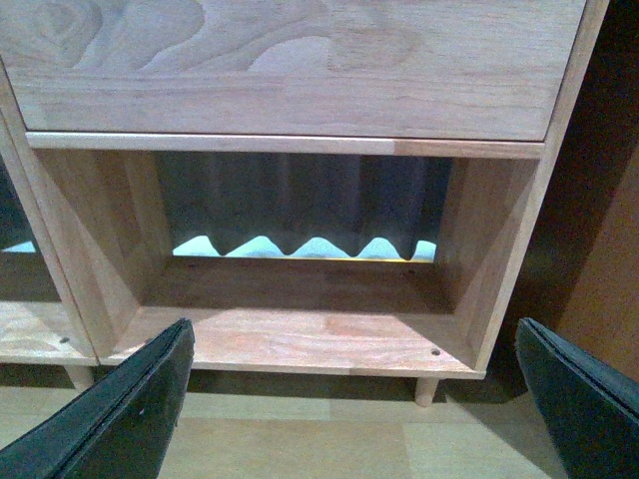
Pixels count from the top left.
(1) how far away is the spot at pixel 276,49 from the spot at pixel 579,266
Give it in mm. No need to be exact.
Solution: 503mm
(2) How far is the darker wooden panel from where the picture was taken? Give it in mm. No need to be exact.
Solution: 500mm
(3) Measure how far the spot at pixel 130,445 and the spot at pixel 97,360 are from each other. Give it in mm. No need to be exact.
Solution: 601mm
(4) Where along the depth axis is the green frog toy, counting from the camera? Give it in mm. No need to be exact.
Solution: not in this picture
